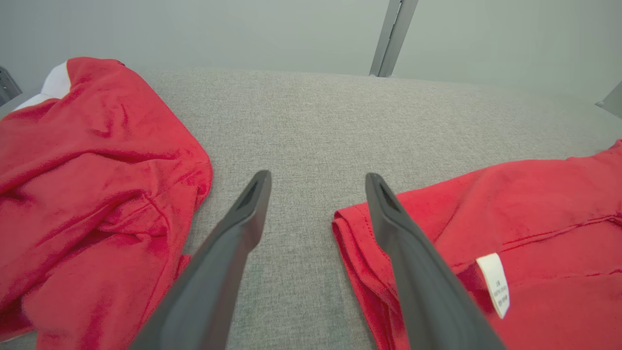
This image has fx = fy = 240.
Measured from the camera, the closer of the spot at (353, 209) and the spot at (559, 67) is the spot at (353, 209).
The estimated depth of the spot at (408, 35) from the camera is 62.9 centimeters.
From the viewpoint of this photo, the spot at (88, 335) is 9.0 centimeters away.
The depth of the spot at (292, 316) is 13.0 centimeters.
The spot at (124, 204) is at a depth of 13.1 centimeters.
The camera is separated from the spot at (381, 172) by 20.9 centimeters.
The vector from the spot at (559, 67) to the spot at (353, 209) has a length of 104.8 centimeters.
